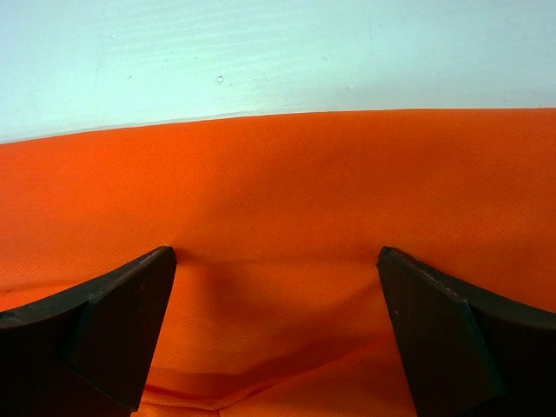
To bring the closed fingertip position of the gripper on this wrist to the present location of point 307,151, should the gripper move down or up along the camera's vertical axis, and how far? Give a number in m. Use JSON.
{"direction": "up", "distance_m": 0.044}

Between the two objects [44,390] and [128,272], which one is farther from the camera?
[128,272]

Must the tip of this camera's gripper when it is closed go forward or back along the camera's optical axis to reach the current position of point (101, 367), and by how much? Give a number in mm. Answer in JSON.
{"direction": "back", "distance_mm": 60}

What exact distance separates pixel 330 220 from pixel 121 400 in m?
0.096

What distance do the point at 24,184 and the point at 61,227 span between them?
0.116 ft

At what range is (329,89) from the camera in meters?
0.163

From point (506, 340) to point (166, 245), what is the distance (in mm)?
132

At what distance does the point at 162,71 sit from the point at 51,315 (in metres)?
0.147

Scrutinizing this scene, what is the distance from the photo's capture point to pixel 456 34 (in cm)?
15.0

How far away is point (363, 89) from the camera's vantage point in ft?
0.521

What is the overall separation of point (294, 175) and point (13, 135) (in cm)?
18.0

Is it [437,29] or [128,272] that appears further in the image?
[437,29]

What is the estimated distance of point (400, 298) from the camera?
0.123m

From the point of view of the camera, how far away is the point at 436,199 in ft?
0.444

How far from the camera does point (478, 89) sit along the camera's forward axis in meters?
0.147

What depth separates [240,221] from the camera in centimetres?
14.9

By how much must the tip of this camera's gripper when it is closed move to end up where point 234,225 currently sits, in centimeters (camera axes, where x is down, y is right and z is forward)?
(-1.3, -1.8, 0.0)

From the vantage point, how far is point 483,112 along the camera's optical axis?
14.2cm

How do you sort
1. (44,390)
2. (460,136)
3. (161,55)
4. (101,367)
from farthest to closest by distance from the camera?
(161,55)
(460,136)
(101,367)
(44,390)

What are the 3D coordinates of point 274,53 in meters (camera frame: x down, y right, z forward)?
(-0.076, 0.000, 0.170)

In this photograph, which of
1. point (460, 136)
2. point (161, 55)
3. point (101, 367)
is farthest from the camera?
point (161, 55)

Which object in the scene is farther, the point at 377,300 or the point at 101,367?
the point at 377,300

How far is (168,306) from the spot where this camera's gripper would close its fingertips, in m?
0.055

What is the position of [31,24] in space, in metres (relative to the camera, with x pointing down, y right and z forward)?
(-0.111, -0.148, 0.206)

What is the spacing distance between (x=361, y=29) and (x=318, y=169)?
7.3cm

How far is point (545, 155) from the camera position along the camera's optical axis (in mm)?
130

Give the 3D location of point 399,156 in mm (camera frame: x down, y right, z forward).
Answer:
(-21, 51, 140)
